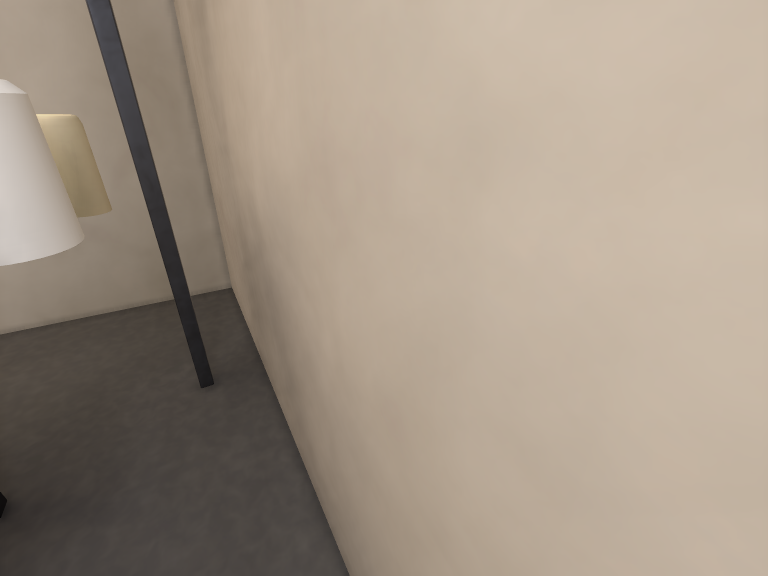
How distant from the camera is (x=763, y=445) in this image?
125mm

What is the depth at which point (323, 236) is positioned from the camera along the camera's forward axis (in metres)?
0.49

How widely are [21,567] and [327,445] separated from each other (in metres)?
0.86

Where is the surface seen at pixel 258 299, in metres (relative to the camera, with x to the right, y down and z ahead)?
(-0.441, 0.040, 1.219)

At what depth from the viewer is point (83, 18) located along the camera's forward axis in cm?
139.7

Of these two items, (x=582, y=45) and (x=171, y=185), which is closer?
(x=582, y=45)

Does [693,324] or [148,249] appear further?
[148,249]

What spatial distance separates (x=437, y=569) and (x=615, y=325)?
387 mm

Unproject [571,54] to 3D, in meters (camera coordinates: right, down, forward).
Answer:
(0.083, -0.103, 0.152)

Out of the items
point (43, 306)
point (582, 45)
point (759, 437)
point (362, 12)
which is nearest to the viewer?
point (759, 437)

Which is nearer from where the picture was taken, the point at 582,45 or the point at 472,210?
the point at 582,45

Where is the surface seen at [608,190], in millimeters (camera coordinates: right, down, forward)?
(98, -43, 151)

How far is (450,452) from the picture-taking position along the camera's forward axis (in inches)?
12.40

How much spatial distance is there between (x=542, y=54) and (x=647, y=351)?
0.474ft

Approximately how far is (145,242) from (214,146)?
0.82 meters

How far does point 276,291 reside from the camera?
88.7cm

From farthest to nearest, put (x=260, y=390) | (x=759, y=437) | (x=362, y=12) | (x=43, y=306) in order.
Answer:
(x=43, y=306) → (x=260, y=390) → (x=362, y=12) → (x=759, y=437)

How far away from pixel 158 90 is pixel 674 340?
208.9 centimetres

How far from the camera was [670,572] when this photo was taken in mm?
164

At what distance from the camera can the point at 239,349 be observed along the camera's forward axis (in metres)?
1.63

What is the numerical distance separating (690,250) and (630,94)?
0.214ft

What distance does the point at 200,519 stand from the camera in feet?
3.18

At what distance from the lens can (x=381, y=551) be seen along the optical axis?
575 mm
